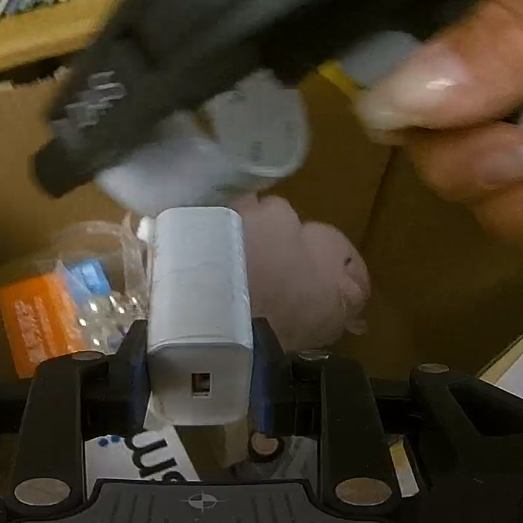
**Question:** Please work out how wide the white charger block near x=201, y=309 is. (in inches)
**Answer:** About 0.9 in.

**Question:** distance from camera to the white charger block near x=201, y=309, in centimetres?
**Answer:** Estimated at 12.5 cm.

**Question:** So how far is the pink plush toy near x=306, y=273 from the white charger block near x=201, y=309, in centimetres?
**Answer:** They're about 12.9 cm apart.

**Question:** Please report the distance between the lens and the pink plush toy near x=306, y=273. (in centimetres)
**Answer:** I'd estimate 24.5 cm.

